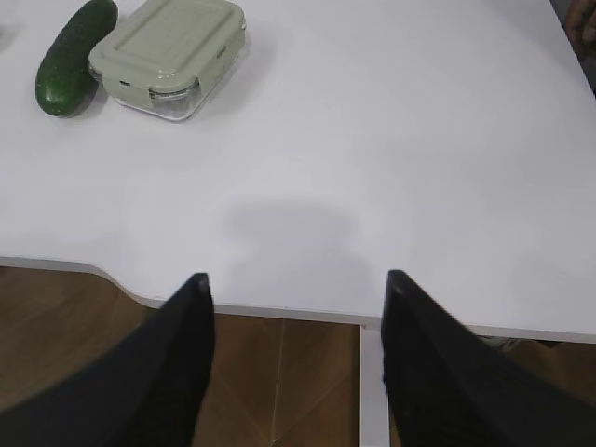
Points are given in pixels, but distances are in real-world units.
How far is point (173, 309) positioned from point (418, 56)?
465 mm

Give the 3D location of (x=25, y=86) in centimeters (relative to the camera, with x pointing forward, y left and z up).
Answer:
(45.3, 26.9, 11.8)

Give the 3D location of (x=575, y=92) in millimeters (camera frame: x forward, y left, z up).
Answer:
(466, -279, 115)

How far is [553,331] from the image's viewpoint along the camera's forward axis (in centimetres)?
32.4

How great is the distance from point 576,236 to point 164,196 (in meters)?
0.337

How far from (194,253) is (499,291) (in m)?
0.231

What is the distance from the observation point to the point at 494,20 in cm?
53.4

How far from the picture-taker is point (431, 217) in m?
0.376

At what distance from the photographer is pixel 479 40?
0.511 metres

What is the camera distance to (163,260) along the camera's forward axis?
34.7 centimetres

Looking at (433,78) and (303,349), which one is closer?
(433,78)

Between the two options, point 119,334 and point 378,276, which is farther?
point 119,334

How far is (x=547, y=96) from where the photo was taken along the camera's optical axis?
0.462m

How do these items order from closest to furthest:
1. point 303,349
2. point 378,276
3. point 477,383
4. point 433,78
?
point 477,383 → point 378,276 → point 433,78 → point 303,349

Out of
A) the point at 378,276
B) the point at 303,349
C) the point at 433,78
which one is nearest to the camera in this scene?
the point at 378,276

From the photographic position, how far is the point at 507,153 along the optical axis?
0.418 metres

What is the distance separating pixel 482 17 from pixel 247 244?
400 mm

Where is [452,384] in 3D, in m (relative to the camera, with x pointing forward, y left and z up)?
(0.073, -0.024, -0.028)

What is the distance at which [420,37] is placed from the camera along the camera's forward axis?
51.2cm

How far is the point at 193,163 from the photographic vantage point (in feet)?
1.323

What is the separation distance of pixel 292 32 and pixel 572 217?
336 mm

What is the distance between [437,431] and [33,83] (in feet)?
1.637
